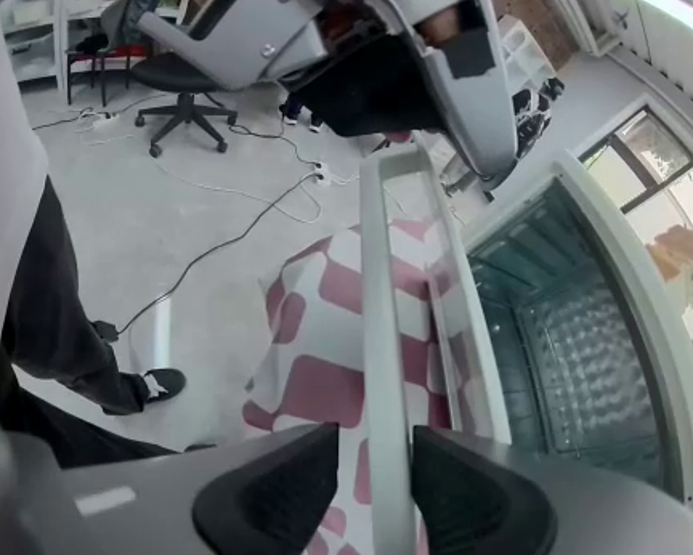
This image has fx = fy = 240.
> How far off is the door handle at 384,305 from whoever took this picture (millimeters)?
Somewhere near 112 millimetres.
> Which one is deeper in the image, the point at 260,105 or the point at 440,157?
The farther one is the point at 440,157.
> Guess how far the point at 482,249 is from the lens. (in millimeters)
I'd estimate 295 millimetres.
